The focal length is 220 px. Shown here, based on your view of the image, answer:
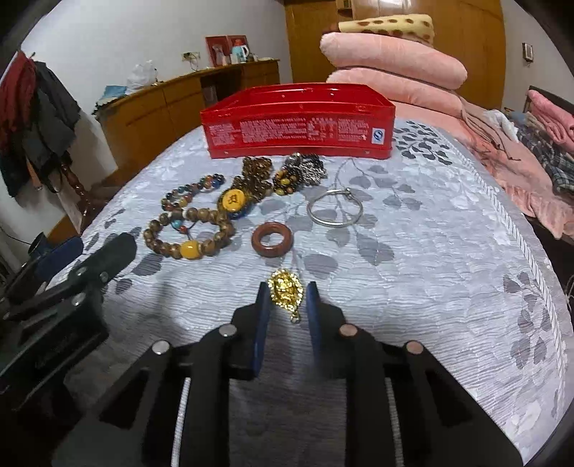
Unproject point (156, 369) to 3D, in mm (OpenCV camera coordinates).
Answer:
(-42, 43, 52)

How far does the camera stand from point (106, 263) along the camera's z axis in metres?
0.084

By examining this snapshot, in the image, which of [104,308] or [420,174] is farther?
[420,174]

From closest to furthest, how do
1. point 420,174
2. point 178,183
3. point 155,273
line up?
point 155,273 → point 420,174 → point 178,183

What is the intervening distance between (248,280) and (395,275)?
97 mm

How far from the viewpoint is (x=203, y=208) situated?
7.84 inches

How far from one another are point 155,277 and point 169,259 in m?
0.019

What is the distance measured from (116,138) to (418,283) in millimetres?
1839

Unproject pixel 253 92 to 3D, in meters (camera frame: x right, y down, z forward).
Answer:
(-0.073, -0.302, 0.391)

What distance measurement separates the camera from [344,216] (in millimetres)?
174

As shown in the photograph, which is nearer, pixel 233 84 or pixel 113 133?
pixel 113 133

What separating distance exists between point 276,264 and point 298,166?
115 mm

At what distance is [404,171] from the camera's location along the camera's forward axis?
0.220 m

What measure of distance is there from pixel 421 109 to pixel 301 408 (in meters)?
1.004

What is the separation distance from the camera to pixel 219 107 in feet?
0.937

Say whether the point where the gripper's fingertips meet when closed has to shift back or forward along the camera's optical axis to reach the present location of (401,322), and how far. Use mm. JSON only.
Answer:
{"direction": "back", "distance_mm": 22}

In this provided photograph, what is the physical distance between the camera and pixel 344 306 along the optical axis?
0.120 m

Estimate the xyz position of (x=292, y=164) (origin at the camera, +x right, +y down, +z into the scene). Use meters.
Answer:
(0.004, -0.072, 0.216)

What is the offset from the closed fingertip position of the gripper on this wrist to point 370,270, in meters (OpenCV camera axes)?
(0.053, -0.014, 0.007)

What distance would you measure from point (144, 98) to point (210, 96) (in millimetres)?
687

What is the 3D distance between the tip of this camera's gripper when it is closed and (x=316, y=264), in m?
0.028

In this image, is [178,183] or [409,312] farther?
[178,183]

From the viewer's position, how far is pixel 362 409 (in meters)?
0.042

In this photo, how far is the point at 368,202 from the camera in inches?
7.30

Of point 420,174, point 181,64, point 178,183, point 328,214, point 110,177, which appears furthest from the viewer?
point 181,64

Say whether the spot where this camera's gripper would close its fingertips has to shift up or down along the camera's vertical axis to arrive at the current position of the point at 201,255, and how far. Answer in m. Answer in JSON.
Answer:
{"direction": "up", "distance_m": 0.022}

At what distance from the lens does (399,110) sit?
0.658 metres
